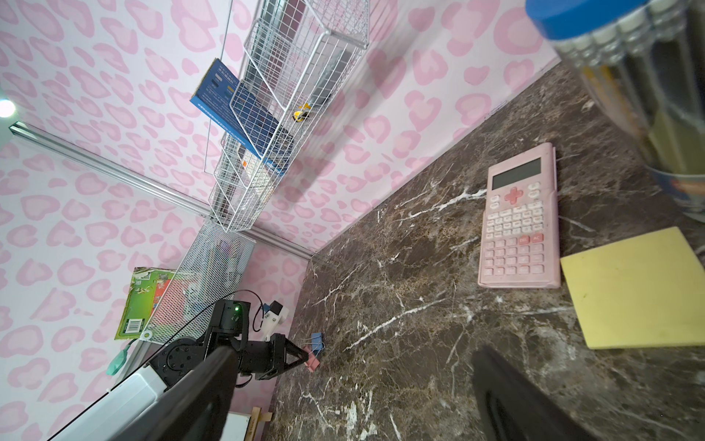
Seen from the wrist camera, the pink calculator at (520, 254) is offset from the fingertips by 18.4 centimetres to the right.
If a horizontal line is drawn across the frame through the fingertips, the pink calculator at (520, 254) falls above it.
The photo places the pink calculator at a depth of 26.9 centimetres.
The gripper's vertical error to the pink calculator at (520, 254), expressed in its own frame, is 6.3 centimetres down.
